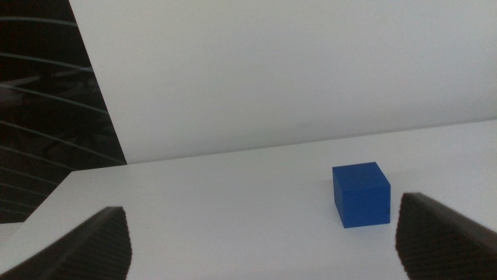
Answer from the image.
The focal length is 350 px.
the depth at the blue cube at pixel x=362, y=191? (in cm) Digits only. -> 36.9
